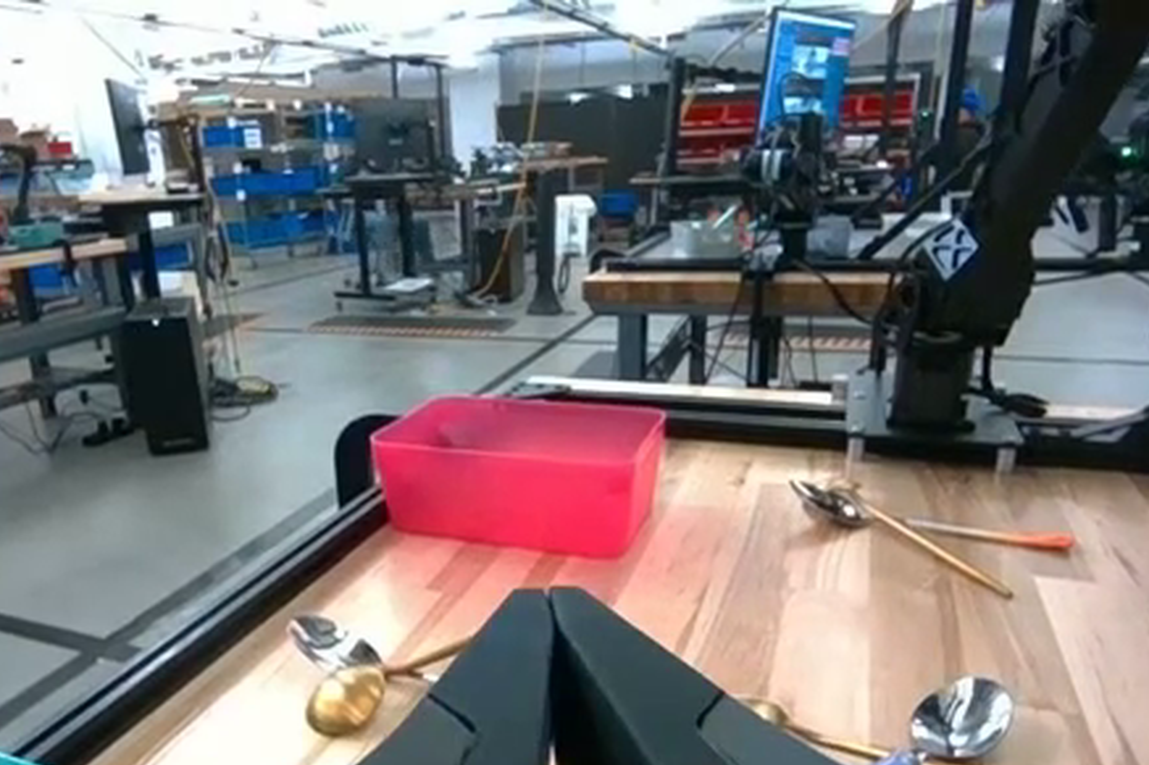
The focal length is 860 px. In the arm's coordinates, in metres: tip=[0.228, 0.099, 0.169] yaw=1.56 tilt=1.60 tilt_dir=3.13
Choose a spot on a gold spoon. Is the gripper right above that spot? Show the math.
Gold spoon: pixel (345, 700)
Spot straight below the gripper: below the image
Gap right in the image ≈ -0.084 m
Gap up in the image ≈ 0.250 m
Image right, in the arm's axes = (cos(yaw), sin(yaw)) = (cos(1.56), sin(1.56)) = (0.011, 1.000)
Image up, in the arm's axes = (-sin(yaw), cos(yaw)) = (-1.000, 0.011)
Move = gap right × image right + gap up × image up = -0.084 × (0.011, 1.000) + 0.250 × (-1.000, 0.011) = (-0.251, -0.081) m
Goal = tip + move = (0.228, 0.099) + (-0.251, -0.081) = (-0.023, 0.018) m
Length of the move = √((-0.251)² + (-0.081)²) = 0.264 m
Lined up (within 0.02 m)? 0.264 ≥ 0.02, so no
